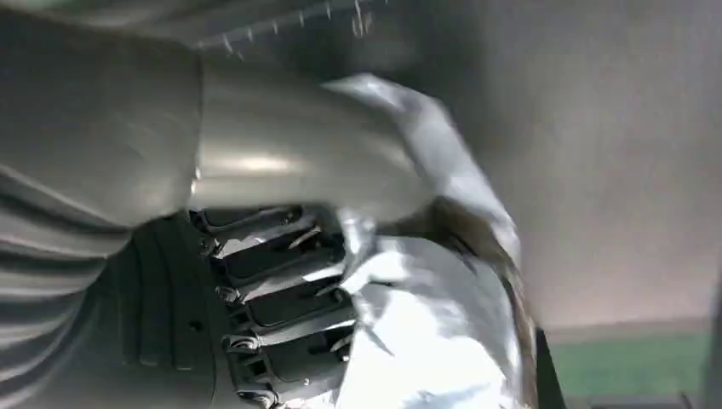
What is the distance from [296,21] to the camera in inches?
5.81

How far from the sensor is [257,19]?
14.7cm

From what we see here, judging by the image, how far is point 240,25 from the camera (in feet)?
0.486

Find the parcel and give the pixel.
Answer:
(426, 341)
